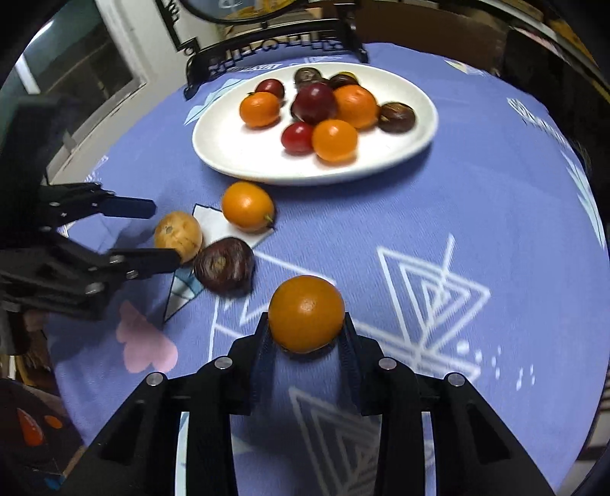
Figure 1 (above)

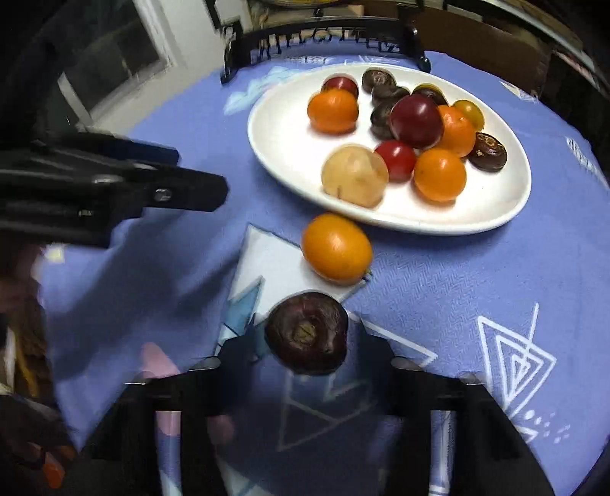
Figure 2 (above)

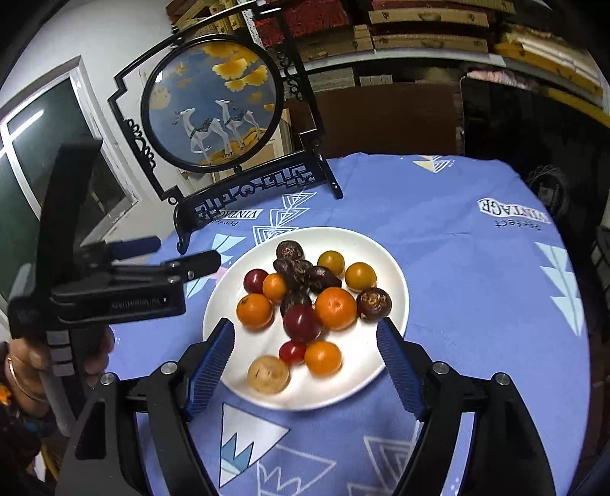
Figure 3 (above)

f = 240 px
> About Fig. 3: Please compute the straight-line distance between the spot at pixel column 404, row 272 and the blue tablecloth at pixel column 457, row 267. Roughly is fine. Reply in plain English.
Straight line: 8 centimeters.
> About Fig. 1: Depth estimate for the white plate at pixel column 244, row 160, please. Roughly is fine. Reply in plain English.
Depth: 20 centimeters.
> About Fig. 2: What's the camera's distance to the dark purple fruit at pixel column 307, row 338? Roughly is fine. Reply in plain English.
About 11 centimeters from the camera.
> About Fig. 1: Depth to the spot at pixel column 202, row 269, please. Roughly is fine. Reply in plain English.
It's about 14 centimeters away.
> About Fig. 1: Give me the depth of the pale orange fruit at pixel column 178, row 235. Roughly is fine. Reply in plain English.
About 15 centimeters.
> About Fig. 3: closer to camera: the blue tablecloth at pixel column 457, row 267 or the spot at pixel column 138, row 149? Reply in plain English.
Looks like the blue tablecloth at pixel column 457, row 267.
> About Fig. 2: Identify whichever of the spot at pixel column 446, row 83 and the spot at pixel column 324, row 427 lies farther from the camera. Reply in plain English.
The spot at pixel column 446, row 83, by depth.
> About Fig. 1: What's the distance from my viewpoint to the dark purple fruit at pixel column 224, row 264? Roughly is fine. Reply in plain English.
Close to 14 centimeters.
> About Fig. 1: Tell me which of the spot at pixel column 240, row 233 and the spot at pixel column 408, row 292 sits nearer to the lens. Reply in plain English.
The spot at pixel column 408, row 292, by the look of it.
